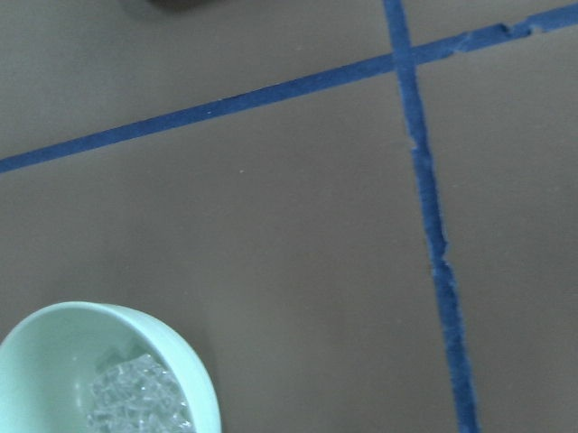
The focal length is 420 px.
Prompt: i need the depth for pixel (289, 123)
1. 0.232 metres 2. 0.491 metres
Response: 1. 0.232 metres

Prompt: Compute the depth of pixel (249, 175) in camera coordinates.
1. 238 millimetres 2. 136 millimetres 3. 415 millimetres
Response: 1. 238 millimetres

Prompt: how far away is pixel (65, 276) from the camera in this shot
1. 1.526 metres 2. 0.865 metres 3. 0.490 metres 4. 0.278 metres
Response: 4. 0.278 metres

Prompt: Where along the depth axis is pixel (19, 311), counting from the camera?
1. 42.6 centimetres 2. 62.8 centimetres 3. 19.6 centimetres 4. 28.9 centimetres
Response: 4. 28.9 centimetres

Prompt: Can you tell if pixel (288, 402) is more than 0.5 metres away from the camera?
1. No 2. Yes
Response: 1. No

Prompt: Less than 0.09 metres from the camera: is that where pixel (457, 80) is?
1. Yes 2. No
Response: 2. No

